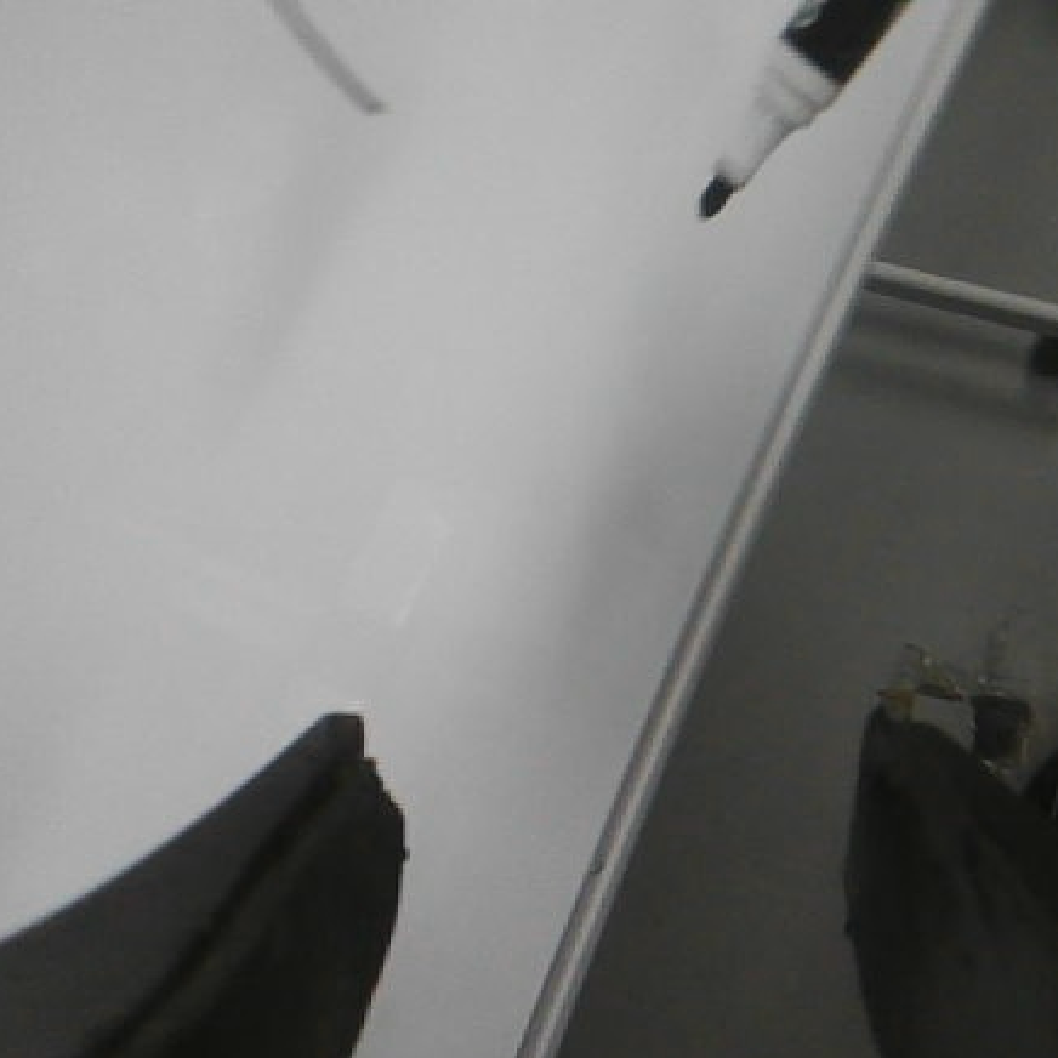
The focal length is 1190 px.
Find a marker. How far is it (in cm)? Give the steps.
Pixel: (814, 78)
Opposite edges: (763, 76), (815, 116)
Apparent span = sqrt((815 - 763)**2 + (116 - 76)**2) = 66 px
Actual span ~ 1.1 cm
Depth = focal length * actual span / apparent span = 1190 * 1.1 / 66 = 19.8 cm
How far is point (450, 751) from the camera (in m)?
0.389
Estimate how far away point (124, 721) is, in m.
0.315
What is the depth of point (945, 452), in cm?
120.5
